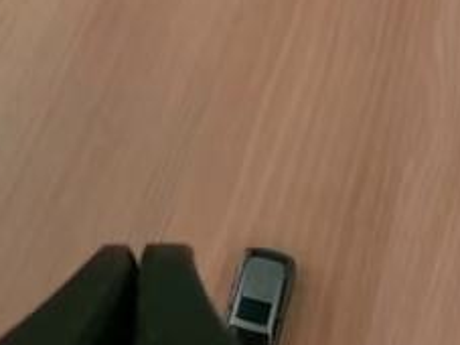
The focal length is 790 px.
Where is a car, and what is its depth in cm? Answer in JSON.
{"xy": [264, 281], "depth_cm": 35.1}
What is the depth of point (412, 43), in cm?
43.5
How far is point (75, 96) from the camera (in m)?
0.411
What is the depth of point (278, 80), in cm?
42.1
